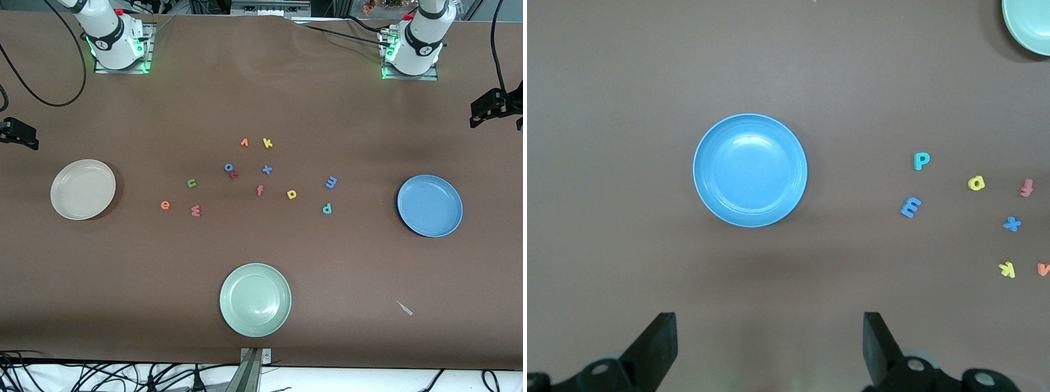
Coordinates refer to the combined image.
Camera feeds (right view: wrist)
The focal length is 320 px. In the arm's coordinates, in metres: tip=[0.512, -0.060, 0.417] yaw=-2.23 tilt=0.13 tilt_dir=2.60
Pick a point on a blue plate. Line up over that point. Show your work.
Blue plate: pixel (750, 171)
Where the gripper would land: (782, 185)
Gap right in the picture: about -0.056 m
Gap up in the picture: about 0.026 m
Picture right, in the arm's axes = (cos(yaw), sin(yaw)) = (cos(-2.23), sin(-2.23)) = (-0.612, -0.790)
Picture up, in the arm's axes = (-sin(yaw), cos(yaw)) = (0.790, -0.612)
Move = gap right * picture right + gap up * picture up = -0.056 * (-0.612, -0.790) + 0.026 * (0.790, -0.612) = (0.055, 0.028) m
Goal = tip + move = (0.512, -0.060) + (0.055, 0.028) = (0.567, -0.032) m
Length of the move = sqrt(0.055^2 + 0.028^2) = 0.062 m
Lined up already (within 0.02 m)? 0.062 >= 0.02, so no
